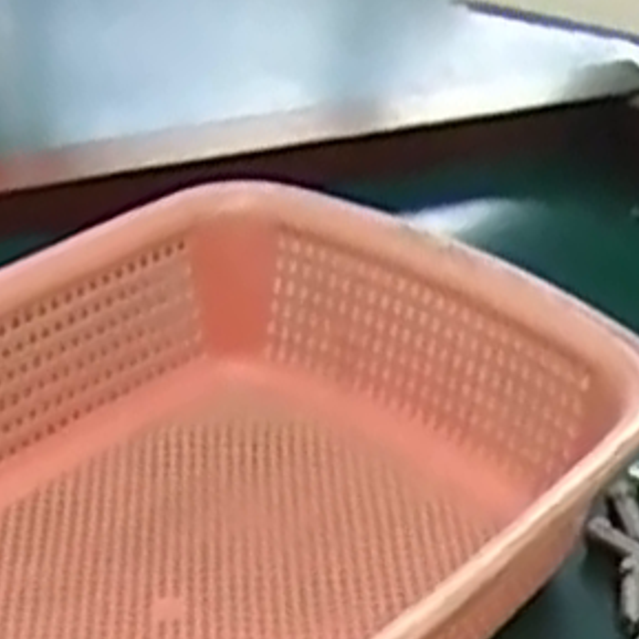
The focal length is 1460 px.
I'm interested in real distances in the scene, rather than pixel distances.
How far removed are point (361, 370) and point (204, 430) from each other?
2.56 inches

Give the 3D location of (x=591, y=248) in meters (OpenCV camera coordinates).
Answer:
(0.124, -0.032, 0.674)

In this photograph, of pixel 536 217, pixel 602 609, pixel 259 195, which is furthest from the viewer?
pixel 536 217

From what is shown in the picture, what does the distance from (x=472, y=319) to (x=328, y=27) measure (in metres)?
0.84

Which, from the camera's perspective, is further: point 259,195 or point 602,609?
point 259,195

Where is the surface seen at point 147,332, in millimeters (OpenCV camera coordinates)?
(-65, 5, 551)

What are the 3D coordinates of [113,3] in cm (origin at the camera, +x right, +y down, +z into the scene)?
(-17.1, -26.2, 121.8)

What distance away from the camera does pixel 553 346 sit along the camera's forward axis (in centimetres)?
48.0

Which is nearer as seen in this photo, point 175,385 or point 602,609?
point 602,609

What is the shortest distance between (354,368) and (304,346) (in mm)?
22

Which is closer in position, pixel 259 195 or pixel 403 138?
pixel 259 195

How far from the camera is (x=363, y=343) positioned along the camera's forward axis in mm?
553

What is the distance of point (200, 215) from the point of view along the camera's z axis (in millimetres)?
544

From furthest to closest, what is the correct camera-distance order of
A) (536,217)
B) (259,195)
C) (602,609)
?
(536,217) > (259,195) > (602,609)

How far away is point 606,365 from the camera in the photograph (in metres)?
0.45

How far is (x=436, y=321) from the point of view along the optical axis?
530 millimetres

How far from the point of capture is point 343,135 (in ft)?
2.32

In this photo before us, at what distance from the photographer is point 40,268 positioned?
0.52 metres

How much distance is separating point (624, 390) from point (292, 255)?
14.8 centimetres

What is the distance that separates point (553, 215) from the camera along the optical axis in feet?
2.23

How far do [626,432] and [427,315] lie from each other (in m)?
0.11

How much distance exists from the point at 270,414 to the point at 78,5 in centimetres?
72.2

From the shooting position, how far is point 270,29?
1290mm
